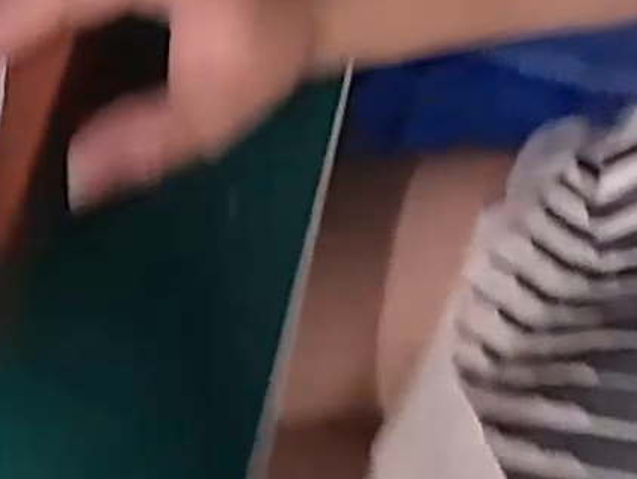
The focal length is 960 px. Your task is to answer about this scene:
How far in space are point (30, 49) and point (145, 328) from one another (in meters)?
0.136

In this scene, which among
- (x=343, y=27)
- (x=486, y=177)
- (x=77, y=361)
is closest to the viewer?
(x=343, y=27)

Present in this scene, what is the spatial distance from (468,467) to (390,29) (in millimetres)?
210

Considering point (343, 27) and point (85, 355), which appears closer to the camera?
point (343, 27)

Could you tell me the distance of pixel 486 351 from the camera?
0.435 m

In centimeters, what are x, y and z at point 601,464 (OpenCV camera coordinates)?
(9.9, 7.9, 37.3)

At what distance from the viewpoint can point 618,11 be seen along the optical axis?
379 mm

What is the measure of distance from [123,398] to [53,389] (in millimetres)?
25

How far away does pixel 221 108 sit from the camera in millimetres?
256

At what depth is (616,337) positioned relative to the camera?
0.388 meters

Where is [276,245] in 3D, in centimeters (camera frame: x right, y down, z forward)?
(-1.5, 0.2, 34.7)

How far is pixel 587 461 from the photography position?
376mm

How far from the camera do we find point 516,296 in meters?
0.441

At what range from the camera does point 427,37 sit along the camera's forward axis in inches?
13.11

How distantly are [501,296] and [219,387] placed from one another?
5.79 inches

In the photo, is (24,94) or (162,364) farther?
(162,364)

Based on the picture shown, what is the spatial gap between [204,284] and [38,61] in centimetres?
13.1

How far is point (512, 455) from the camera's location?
39.4 centimetres

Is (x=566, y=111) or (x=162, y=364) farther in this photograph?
(x=566, y=111)

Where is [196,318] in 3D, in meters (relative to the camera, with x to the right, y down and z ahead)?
(-0.044, 0.028, 0.349)

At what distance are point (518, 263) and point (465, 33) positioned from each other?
0.438 feet

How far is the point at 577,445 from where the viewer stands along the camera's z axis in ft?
1.247

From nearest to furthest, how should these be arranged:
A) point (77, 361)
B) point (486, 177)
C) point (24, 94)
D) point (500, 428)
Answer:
point (24, 94)
point (77, 361)
point (500, 428)
point (486, 177)
